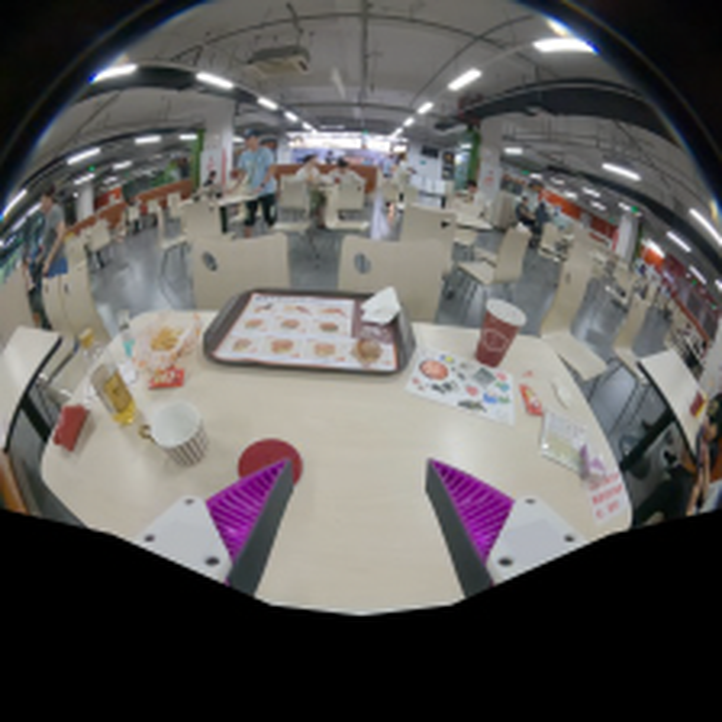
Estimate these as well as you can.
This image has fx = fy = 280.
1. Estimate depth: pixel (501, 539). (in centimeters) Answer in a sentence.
The range from the camera to pixel (501, 539) is 6.7 cm.
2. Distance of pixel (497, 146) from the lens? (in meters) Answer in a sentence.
The camera is separated from pixel (497, 146) by 4.449 m.
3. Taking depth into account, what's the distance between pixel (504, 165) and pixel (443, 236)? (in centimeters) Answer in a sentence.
A straight line from pixel (504, 165) to pixel (443, 236) would be 637.5 cm long.
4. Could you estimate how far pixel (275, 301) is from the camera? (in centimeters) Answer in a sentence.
In this image, the depth of pixel (275, 301) is roughly 66.9 cm.
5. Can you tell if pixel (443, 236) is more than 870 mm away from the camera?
yes
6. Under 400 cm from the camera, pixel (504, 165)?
no
